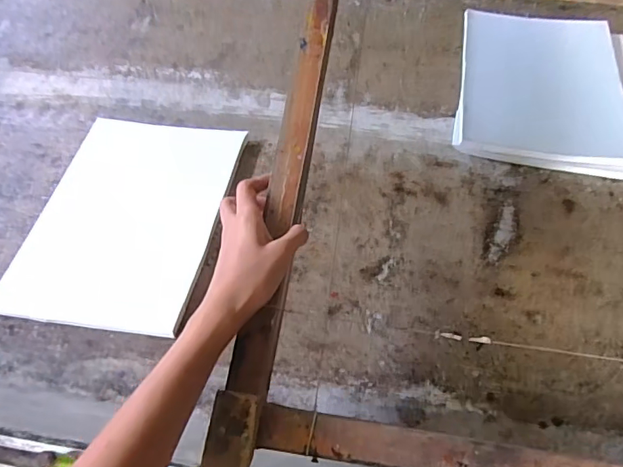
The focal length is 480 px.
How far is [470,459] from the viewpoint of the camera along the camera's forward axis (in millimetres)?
334

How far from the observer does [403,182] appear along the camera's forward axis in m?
0.580

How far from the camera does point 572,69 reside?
0.621m

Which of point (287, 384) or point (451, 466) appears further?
point (287, 384)

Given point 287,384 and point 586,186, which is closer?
point 287,384

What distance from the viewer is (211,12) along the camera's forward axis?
0.793m

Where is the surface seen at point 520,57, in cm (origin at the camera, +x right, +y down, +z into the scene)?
(28.4, -23.9, 63.4)

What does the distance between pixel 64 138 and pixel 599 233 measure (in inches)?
26.35

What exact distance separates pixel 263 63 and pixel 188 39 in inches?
5.45

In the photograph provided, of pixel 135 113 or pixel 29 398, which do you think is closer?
pixel 29 398

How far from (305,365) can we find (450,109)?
390mm

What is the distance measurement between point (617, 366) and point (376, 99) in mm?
429

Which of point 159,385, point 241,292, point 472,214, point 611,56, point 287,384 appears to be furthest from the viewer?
point 611,56

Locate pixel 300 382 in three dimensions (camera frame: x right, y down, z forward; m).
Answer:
(-0.008, 0.139, 0.458)

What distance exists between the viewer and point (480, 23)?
26.68 inches

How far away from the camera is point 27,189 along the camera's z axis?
60.0cm

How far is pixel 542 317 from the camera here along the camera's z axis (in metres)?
0.481

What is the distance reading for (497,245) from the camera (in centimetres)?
52.5

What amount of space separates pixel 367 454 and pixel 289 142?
10.11 inches

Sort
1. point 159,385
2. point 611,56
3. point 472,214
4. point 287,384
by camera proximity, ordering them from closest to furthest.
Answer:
1. point 159,385
2. point 287,384
3. point 472,214
4. point 611,56

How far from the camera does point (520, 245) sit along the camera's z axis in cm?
52.4

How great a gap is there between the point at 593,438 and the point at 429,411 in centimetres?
14.3

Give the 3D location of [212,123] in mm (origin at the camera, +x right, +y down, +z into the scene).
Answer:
(-132, -149, 655)
